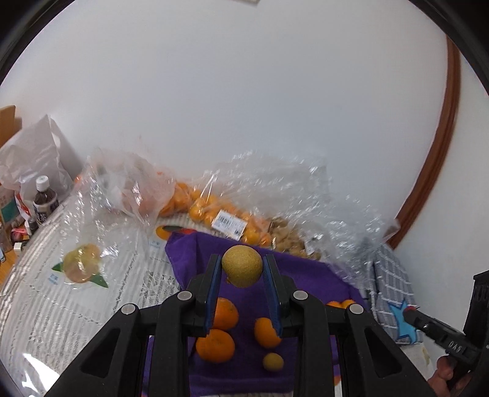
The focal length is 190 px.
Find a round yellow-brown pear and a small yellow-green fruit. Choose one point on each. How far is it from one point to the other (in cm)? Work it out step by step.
Round yellow-brown pear: pixel (242, 266), depth ≈ 11.0 cm
Small yellow-green fruit: pixel (273, 362), depth ≈ 15.8 cm
Gap across the image ≈ 14.0 cm
Depth gap = 15.8 − 11.0 = 4.8 cm
Straight-line distance = √(gap across the image² + depth gap²) = √(14.0² + 4.8²) = 14.8 cm
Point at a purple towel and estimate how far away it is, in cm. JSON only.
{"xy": [306, 275], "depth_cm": 32.7}
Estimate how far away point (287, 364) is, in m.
0.174
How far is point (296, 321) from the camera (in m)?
0.067
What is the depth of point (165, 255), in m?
0.261
